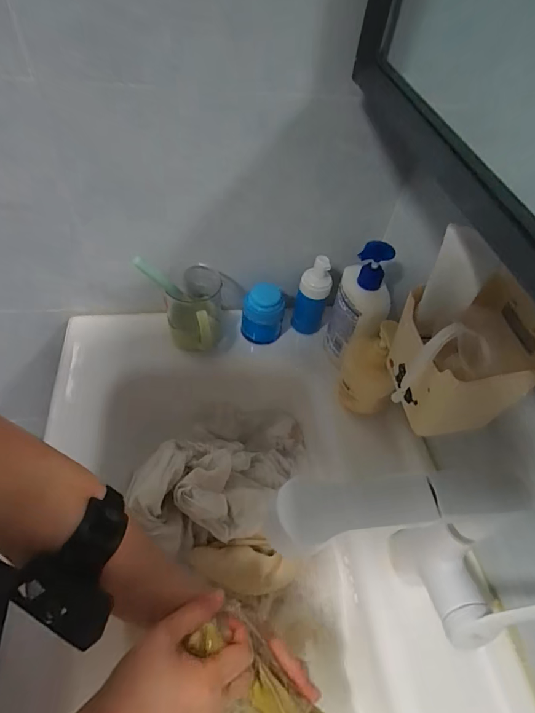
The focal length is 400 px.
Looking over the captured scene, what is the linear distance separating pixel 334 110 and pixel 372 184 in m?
0.136

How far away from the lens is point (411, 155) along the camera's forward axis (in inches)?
22.21

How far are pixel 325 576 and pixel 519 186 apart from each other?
629 millimetres

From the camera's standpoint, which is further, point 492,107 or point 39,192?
point 492,107

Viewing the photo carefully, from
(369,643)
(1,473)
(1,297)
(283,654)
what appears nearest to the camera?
(1,473)

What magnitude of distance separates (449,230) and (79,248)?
0.483 meters

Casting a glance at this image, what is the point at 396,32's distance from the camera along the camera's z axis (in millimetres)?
408

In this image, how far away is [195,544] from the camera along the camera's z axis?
0.511 metres

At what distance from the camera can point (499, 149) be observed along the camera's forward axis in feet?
1.905

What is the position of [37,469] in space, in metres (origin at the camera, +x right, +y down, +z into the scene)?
(-0.172, 0.085, 0.298)

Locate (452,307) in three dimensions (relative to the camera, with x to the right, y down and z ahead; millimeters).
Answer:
(167, -45, 359)

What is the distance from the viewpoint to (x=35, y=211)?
0.509 meters

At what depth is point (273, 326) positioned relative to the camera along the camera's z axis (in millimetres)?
643

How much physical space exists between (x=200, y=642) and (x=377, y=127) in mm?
605

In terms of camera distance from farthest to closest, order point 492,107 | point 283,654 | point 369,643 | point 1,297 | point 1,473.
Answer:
point 1,297, point 492,107, point 369,643, point 283,654, point 1,473

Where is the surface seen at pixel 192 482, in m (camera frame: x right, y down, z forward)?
(-0.095, 0.159, 0.502)

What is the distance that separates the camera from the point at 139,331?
25.67 inches

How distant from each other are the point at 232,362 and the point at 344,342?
7.13 inches

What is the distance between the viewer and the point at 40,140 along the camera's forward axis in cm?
42.5

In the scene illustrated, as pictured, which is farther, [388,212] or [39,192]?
[388,212]

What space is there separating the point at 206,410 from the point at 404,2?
1.824 feet

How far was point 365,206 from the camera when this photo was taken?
2.045 ft

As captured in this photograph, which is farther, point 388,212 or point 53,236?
point 388,212
